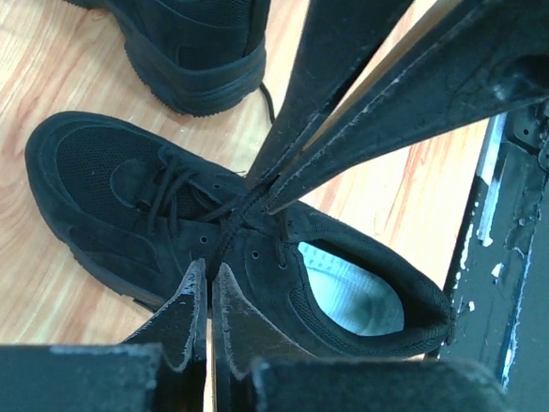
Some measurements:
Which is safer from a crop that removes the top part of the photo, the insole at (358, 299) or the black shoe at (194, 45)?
the insole
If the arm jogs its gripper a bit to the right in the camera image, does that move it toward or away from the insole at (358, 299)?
toward
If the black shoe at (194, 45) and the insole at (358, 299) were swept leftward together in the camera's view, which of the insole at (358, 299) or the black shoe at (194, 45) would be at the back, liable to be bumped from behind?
the insole
